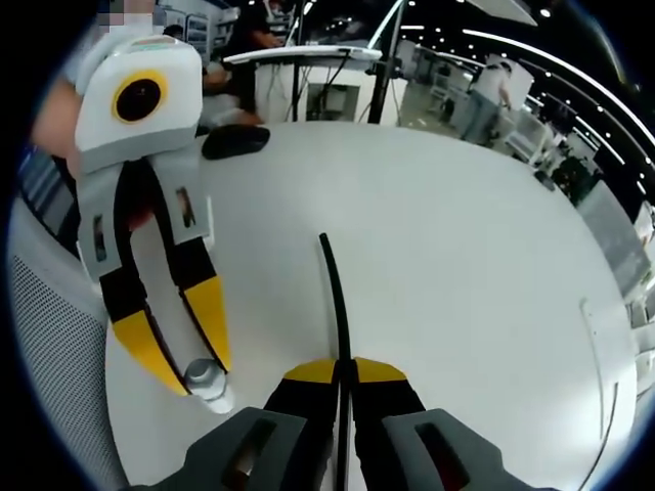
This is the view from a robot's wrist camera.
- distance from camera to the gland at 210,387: 77 mm
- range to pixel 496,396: 107 mm
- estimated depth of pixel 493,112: 1932 mm
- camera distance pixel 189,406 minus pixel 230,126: -154 mm
